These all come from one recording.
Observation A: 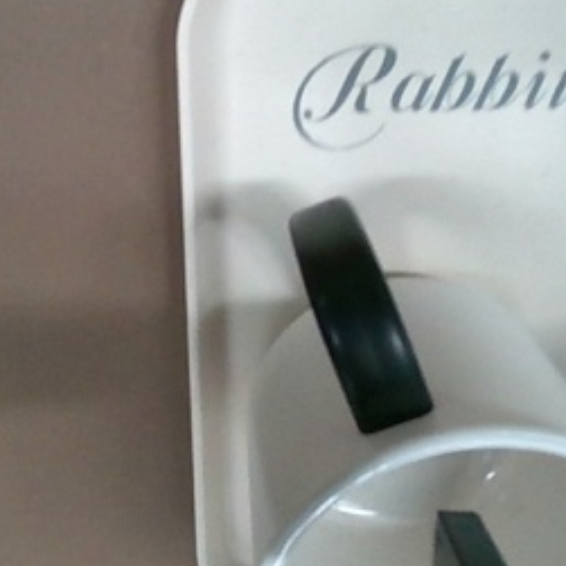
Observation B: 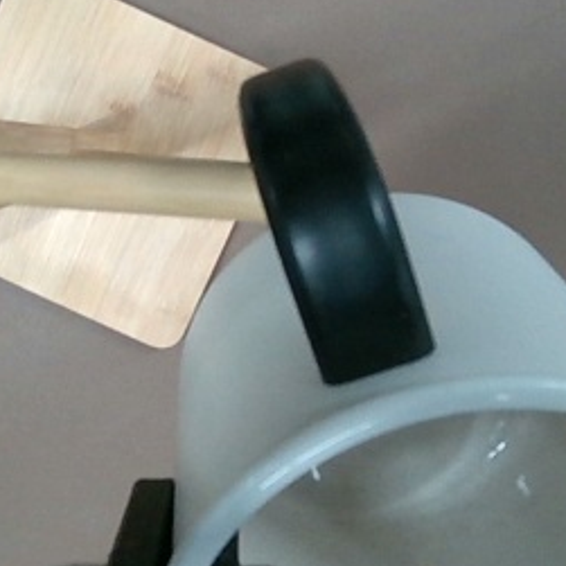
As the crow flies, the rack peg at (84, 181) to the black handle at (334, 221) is 5.9 cm.
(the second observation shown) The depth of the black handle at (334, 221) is 11.5 cm.
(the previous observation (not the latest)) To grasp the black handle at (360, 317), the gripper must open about 1.6 cm.
